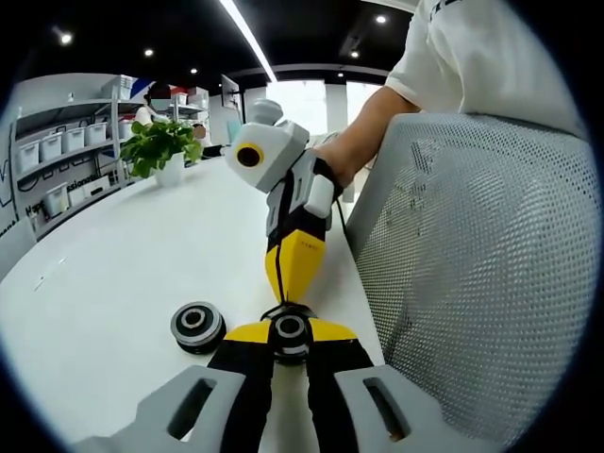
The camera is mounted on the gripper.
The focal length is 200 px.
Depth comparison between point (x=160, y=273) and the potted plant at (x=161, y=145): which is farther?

The potted plant at (x=161, y=145).

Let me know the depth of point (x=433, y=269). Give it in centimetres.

Approximately 12.9 cm.

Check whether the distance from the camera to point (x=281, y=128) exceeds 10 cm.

Yes.

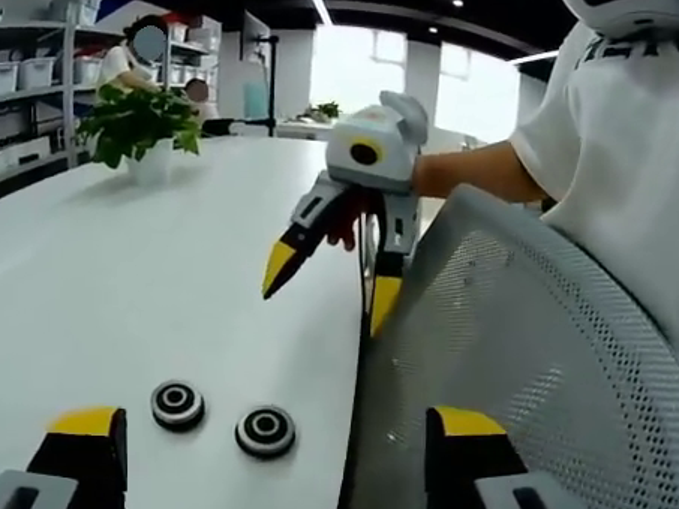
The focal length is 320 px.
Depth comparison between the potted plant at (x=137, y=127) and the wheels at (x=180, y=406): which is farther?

The potted plant.

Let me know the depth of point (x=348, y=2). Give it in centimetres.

Approximately 373.5 cm.

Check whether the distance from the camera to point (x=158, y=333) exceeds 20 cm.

Yes.

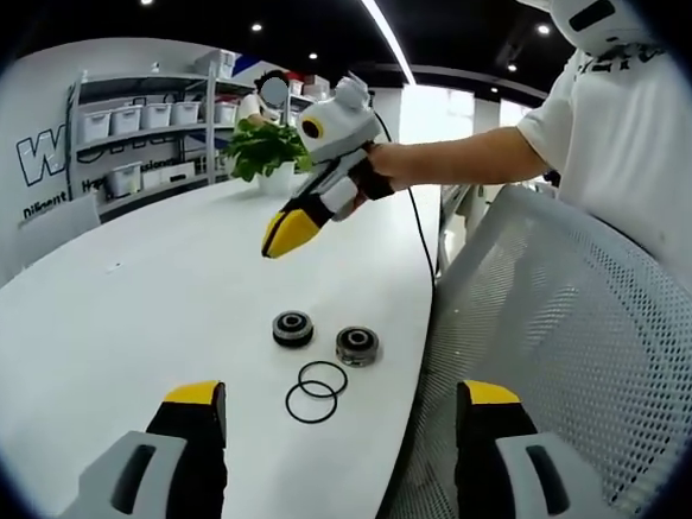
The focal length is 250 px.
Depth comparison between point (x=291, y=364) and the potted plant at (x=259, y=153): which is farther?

The potted plant at (x=259, y=153).

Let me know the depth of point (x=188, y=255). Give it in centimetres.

Approximately 42.9 cm.

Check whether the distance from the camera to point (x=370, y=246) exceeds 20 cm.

Yes.

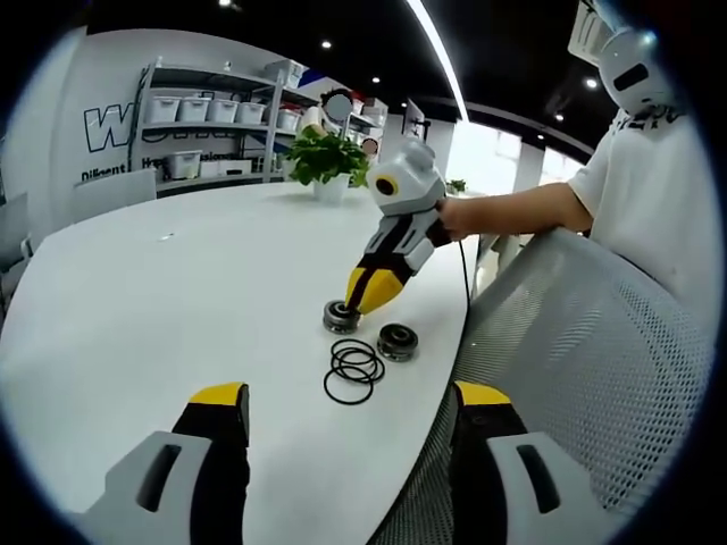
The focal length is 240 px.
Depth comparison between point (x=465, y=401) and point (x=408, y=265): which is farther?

Point (x=408, y=265).

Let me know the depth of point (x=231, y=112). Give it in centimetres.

Approximately 165.0 cm.

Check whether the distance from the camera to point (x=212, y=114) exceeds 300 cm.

No.

